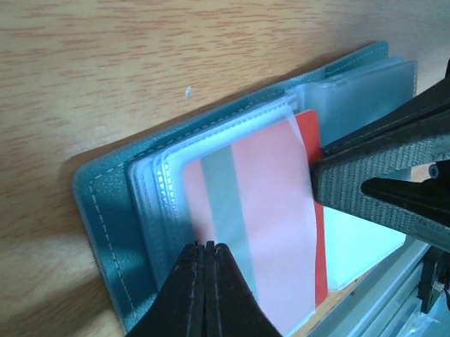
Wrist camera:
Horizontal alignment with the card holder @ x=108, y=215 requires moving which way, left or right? For the card holder @ x=108, y=215, it's left.
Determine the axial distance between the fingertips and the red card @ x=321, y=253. About 3.1 cm along the axis.
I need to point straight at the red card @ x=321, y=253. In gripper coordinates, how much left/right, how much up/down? Go 4.7 cm to the right and 2.7 cm down.
